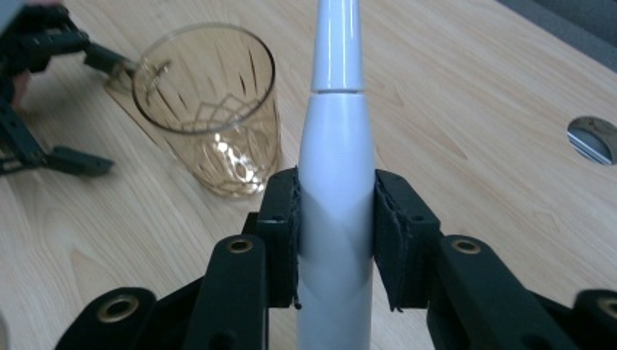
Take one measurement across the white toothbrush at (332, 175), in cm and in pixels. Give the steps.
Actual size ≈ 2.2 cm
Edges: (299, 175), (374, 175)
Size in the image = 374 - 299 = 75 px
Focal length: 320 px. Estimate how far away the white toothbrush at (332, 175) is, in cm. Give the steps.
Depth = focal length × actual size / size in the image = 320 × 2.2 / 75 = 9.4 cm
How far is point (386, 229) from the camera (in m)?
0.085
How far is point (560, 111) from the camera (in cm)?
28.6
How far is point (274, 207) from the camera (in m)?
0.079
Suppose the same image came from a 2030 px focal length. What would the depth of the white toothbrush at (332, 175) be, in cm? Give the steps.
Depth = focal length × actual size / size in the image = 2030 × 2.2 / 75 = 59.5 cm
